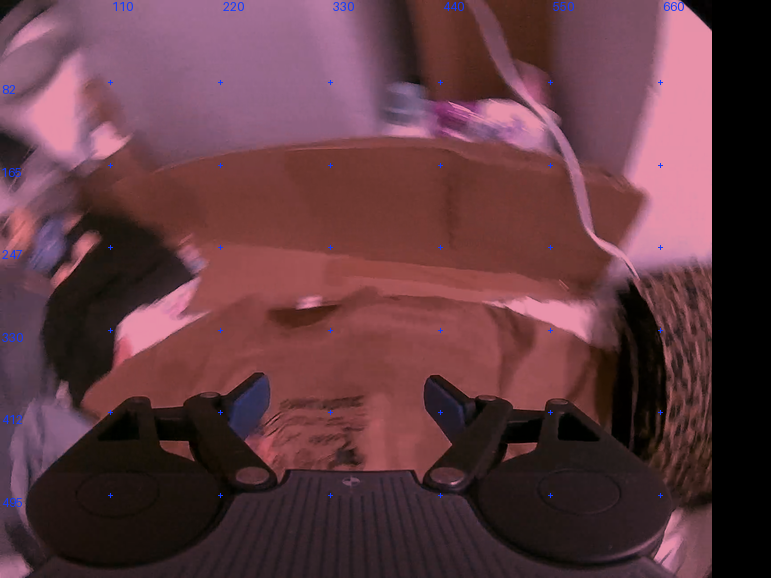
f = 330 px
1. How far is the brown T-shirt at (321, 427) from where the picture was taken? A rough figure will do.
40 centimetres.
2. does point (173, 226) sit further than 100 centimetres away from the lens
No.
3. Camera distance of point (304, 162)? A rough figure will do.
40 centimetres.
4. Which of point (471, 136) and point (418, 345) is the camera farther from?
Point (418, 345).
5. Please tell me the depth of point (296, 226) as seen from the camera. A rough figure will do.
53 centimetres.
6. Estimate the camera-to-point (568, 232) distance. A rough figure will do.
34 centimetres.
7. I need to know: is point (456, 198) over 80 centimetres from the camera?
No.
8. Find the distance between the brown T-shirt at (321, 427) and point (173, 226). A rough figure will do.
54 centimetres.
